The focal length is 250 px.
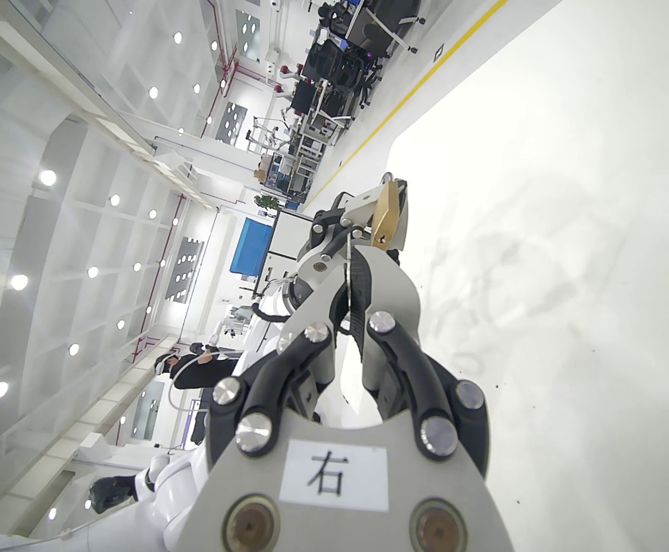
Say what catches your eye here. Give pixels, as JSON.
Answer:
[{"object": "thin key", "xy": [348, 266]}]

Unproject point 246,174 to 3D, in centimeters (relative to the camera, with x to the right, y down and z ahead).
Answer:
(-185.1, -181.3, 505.5)

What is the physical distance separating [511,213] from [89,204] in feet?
16.43

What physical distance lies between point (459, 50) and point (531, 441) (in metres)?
2.41

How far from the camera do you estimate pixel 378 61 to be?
381.0 cm

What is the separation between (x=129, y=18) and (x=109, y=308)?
4.57 meters

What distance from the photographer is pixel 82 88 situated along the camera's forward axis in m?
2.43

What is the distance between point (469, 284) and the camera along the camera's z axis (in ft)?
0.94

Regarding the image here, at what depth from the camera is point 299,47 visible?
16.964ft

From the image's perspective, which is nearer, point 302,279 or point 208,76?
point 302,279

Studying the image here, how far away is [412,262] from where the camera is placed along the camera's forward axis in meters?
0.41

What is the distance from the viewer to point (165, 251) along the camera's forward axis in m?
5.50

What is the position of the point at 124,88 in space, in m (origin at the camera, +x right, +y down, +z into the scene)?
(-3.080, -2.512, 3.291)

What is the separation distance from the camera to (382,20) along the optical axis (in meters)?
2.52

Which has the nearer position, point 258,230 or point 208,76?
point 258,230

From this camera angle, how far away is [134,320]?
16.990 feet

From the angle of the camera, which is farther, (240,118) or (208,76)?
(240,118)

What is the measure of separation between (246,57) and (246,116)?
134.2cm
